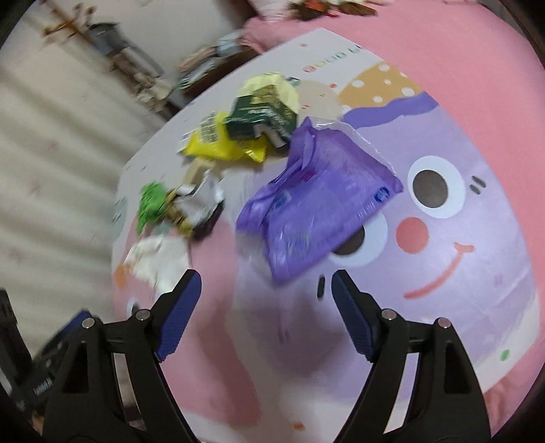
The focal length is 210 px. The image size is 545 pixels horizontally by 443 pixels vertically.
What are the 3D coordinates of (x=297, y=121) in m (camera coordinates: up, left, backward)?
(0.113, -0.037, -0.232)

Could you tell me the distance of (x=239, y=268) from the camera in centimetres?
21.7

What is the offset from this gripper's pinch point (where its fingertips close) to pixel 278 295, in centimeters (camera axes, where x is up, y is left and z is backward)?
(-4.0, -1.0, -5.8)

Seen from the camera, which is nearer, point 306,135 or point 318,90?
point 306,135

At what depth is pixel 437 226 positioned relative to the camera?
13.6cm

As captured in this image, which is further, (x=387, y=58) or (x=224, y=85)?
(x=224, y=85)

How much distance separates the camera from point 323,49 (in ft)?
0.917

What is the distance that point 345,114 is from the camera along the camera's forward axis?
0.215m

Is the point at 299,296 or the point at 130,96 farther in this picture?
the point at 130,96

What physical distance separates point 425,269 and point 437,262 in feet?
0.042

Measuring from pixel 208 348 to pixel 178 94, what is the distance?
1.404m

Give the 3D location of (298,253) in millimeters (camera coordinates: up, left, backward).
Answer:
(-30, -24, -159)

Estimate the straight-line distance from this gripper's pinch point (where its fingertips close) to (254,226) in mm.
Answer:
57

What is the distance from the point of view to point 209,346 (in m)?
0.201

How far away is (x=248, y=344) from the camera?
18.3 cm

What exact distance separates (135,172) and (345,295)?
1.769 feet

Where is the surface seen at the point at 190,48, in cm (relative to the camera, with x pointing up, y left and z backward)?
(106.9, 48.8, -96.0)

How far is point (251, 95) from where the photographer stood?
20.5 centimetres

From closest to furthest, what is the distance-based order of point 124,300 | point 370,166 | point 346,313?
point 346,313 < point 370,166 < point 124,300

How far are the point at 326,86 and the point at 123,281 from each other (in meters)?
0.495

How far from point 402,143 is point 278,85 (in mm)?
153

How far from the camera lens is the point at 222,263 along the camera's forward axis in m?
0.229

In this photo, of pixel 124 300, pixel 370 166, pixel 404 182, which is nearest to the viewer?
pixel 370 166

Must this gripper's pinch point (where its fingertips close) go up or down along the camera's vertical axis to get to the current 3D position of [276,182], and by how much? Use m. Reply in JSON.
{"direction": "up", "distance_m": 0.063}

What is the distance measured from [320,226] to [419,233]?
91 mm

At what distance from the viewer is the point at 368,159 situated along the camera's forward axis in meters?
0.138

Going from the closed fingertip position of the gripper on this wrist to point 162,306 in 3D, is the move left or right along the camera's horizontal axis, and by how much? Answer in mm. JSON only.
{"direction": "left", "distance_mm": 46}
